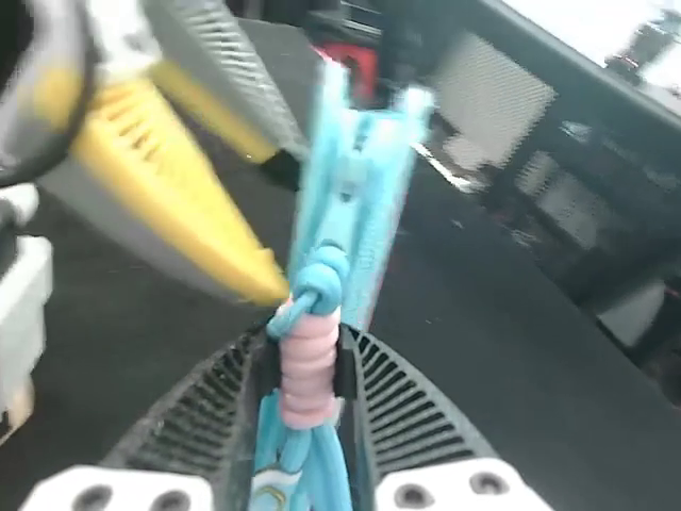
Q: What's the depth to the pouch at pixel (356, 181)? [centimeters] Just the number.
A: 12.9
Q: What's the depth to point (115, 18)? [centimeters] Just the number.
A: 9.1
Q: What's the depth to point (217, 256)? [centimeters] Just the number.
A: 10.4
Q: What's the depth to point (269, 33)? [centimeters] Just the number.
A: 64.0
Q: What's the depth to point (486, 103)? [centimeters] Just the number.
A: 56.9
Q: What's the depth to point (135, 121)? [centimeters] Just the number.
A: 9.4
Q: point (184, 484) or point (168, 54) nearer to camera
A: point (184, 484)
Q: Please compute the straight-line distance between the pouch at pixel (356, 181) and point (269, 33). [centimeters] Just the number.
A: 58.4
